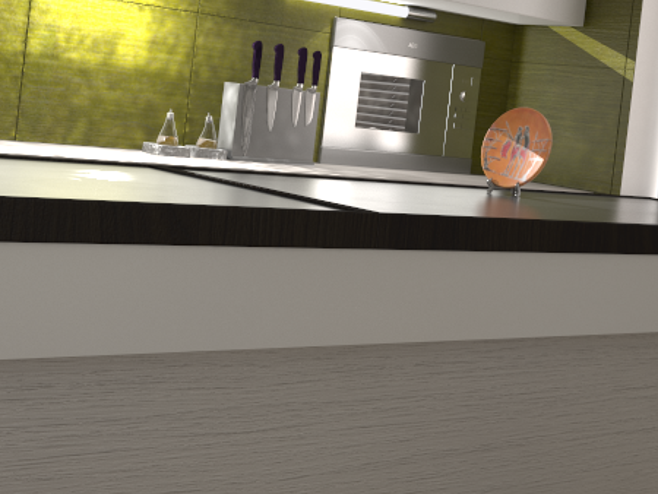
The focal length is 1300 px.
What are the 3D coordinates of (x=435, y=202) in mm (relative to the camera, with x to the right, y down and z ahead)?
(190, -80, 2319)

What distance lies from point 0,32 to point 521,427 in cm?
179

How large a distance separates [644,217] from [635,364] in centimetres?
31

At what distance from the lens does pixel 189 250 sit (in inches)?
67.7

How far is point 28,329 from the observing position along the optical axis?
1.60m

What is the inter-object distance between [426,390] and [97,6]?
1751 millimetres

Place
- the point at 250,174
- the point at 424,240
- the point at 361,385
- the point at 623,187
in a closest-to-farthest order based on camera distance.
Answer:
1. the point at 424,240
2. the point at 361,385
3. the point at 250,174
4. the point at 623,187

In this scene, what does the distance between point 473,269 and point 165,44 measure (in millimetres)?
1908

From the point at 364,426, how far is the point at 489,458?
0.32 m

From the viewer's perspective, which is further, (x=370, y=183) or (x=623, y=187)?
(x=623, y=187)

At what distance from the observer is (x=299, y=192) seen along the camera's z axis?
220 centimetres

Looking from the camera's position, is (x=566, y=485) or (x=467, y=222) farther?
(x=566, y=485)

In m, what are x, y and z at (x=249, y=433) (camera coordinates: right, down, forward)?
(-0.12, 0.29, 2.09)

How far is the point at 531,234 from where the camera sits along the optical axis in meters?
2.11

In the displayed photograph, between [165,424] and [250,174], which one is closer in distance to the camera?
[165,424]

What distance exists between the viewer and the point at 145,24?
12.0 feet

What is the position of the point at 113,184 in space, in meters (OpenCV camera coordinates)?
(-0.32, -0.09, 1.93)

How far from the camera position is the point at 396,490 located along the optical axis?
7.56ft

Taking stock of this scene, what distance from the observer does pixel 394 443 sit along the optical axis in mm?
2283

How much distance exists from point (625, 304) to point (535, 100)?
228cm

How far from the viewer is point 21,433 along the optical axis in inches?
72.6

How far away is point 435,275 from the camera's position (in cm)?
200

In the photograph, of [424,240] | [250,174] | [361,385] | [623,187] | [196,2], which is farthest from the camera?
[623,187]
